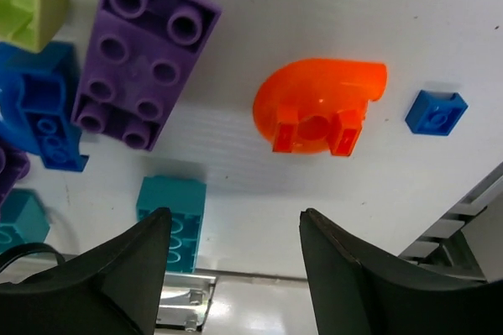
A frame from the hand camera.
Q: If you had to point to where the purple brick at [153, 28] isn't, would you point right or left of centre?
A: right
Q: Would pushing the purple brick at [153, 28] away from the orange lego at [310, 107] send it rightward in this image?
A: no
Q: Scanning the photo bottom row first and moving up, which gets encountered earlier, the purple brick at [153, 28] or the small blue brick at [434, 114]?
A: the small blue brick
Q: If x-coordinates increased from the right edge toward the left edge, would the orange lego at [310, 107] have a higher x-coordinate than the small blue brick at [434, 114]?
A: yes
